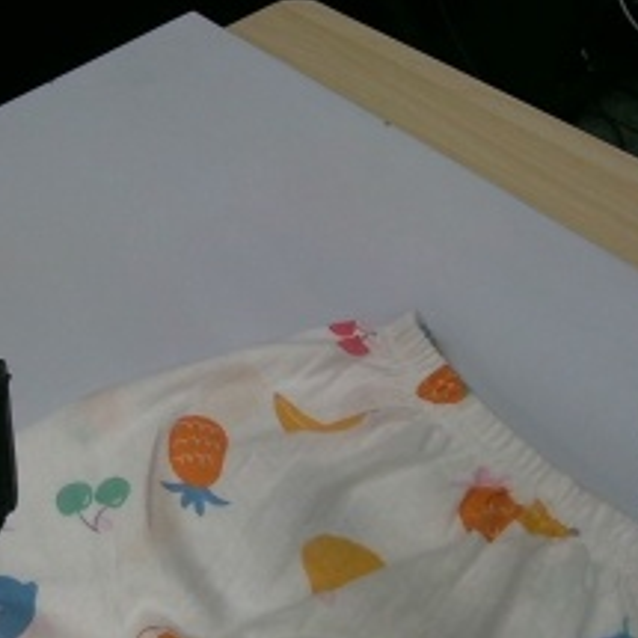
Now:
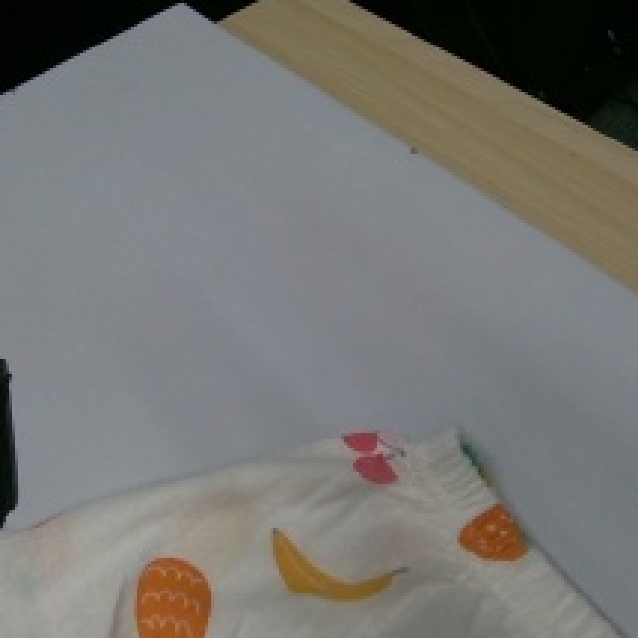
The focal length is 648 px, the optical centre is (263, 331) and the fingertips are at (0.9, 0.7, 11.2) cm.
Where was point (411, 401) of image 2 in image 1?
[383, 301]
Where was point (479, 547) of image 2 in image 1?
[431, 396]
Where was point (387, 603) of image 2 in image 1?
[361, 434]
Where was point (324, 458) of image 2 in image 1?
[315, 340]
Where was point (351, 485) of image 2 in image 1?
[335, 358]
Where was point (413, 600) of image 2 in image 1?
[382, 432]
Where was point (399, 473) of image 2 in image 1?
[371, 348]
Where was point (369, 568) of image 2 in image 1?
[348, 413]
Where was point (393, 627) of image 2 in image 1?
[366, 449]
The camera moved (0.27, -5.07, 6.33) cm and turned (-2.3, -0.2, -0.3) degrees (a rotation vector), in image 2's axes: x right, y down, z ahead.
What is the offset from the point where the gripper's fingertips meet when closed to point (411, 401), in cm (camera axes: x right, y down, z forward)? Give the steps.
In image 1: (383, 301)
Lens distortion: small
Without the rotation = (383, 301) rotated by (2.3, 0.2, 0.3) degrees = (386, 275)
Shift in y = 275 - 401 = -126 px
Pixels from centre = 275 - 331 = -56 px
Depth = (focal length * move down - pixels from centre * move ahead) / shift = (648 * (-5.07) - (-56) * 6.33) / (-126) = (-3285.36 - (-354.48)) / (-126) = -2930.88 / (-126) = 23.3 cm
Right of the camera = (x - centre x) * depth / focal length = (411 - 263) * 23.3 / 648 = 5.3 cm
Down from the camera = (y - centre y) * depth / focal length = (401 - 331) * 23.3 / 648 = 2.5 cm
From the fingertips = (right, down, depth) - fingertips = (5.3, 2.5, 23.3) - (0.9, 0.7, 11.2) = (4.4, 1.8, 12.1) cm
Is that point where the fingertips would close? no
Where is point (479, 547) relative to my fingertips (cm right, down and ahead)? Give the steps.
In image 1: (431, 396)
Lens distortion: small
Without the rotation = (431, 396) rotated by (2.3, 0.2, 0.3) degrees = (433, 371)
Shift in y = 371 - 547 = -176 px
Pixels from centre = 371 - 331 = 40 px
Depth = (focal length * move down - pixels from centre * move ahead) / shift = (648 * (-5.07) - 40 * 6.33) / (-176) = (-3285.36 - 253.2) / (-176) = -3538.56 / (-176) = 20.1 cm
Right of the camera = (x - centre x) * depth / focal length = (479 - 263) * 20.1 / 648 = 6.7 cm
Down from the camera = (y - centre y) * depth / focal length = (547 - 331) * 20.1 / 648 = 6.7 cm
From the fingertips = (right, down, depth) - fingertips = (6.7, 6.7, 20.1) - (0.9, 0.7, 11.2) = (5.8, 6.0, 8.9) cm
Is that point where the fingertips would close? no
